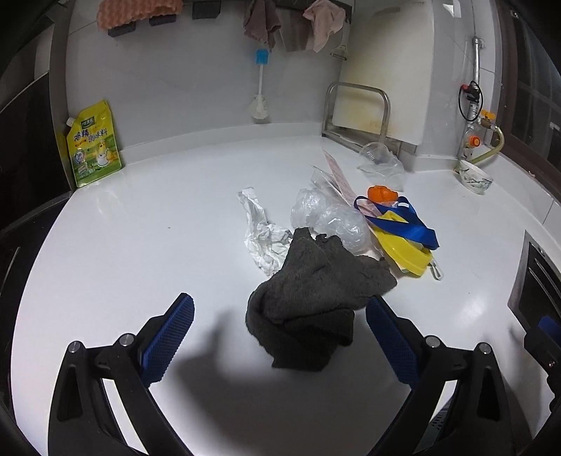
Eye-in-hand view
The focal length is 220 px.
spatial distance the crumpled dark grey cloth at x=309, y=309 to the white bench at x=140, y=246	189 millimetres
true distance the spot at pixel x=141, y=166 to the spot at pixel x=200, y=304	386 millimetres
far object the white bench at x=140, y=246 vs the spot at pixel x=378, y=318	the white bench at x=140, y=246
farther from camera (the crumpled dark grey cloth at x=309, y=309 vs the spot at pixel x=173, y=67)	the spot at pixel x=173, y=67
distance from the spot at pixel x=102, y=280 to the spot at pixel x=244, y=214	183 millimetres
